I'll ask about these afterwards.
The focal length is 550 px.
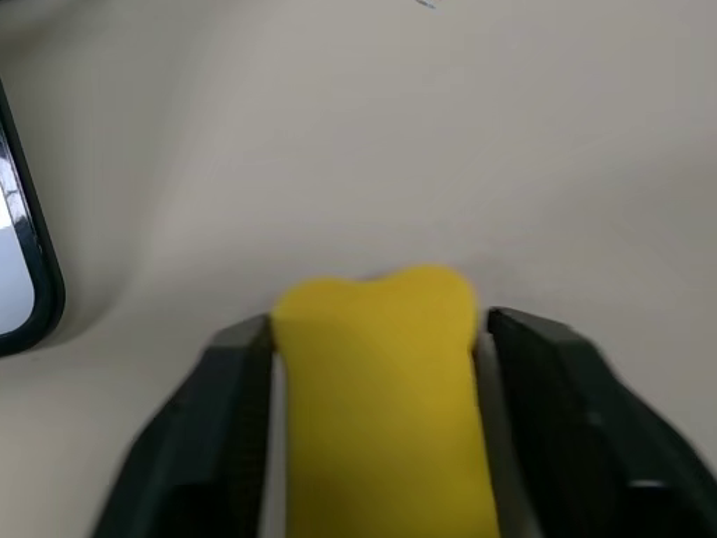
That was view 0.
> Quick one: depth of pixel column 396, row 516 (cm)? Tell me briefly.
Depth: 8.1 cm.
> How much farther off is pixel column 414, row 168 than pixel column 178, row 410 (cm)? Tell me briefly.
Around 6.2 cm, I think.
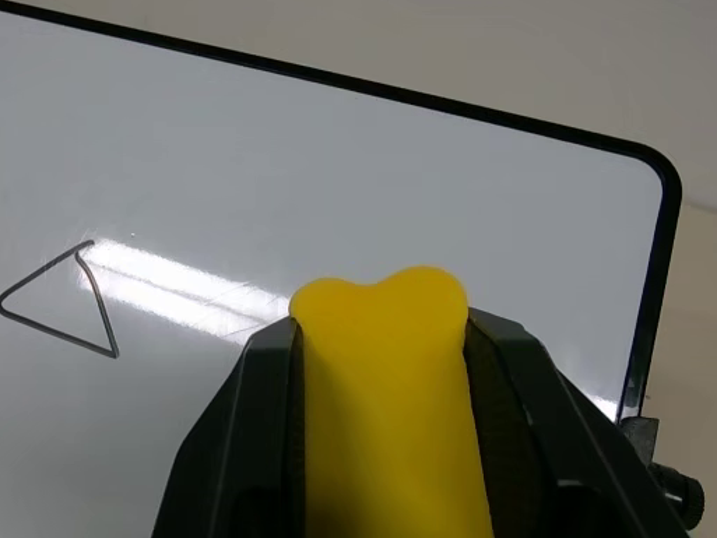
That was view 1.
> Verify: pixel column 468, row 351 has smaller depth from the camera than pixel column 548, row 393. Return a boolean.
false
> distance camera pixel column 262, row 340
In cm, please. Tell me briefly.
About 8.7 cm.
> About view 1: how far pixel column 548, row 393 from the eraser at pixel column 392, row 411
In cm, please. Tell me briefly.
It comes to 2.6 cm.
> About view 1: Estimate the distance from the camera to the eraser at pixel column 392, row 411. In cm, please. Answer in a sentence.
The camera is 8.8 cm from the eraser at pixel column 392, row 411.
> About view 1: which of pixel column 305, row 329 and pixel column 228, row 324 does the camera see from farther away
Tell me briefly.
Pixel column 228, row 324.
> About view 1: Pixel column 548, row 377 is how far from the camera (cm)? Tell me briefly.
7.4 cm, roughly.
